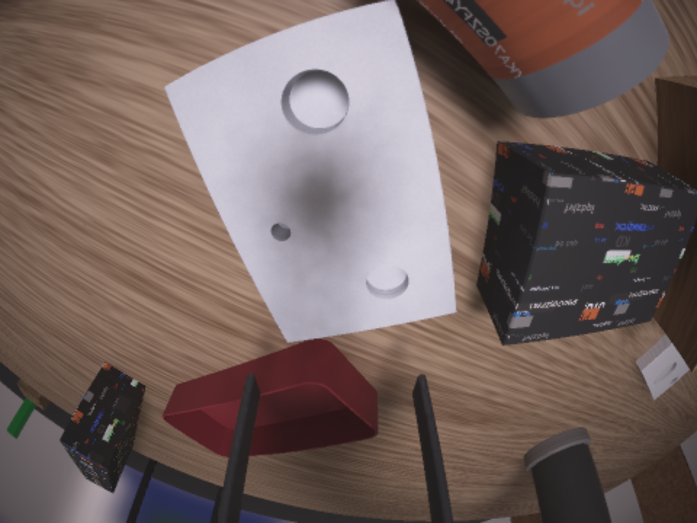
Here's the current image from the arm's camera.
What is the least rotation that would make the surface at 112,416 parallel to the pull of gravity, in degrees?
0°

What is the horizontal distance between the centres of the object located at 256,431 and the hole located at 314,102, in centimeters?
21 cm

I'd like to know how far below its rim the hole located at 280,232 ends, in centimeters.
1 cm

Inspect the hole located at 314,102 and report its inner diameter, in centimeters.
2 cm

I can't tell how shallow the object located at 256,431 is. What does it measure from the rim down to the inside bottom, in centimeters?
3 cm

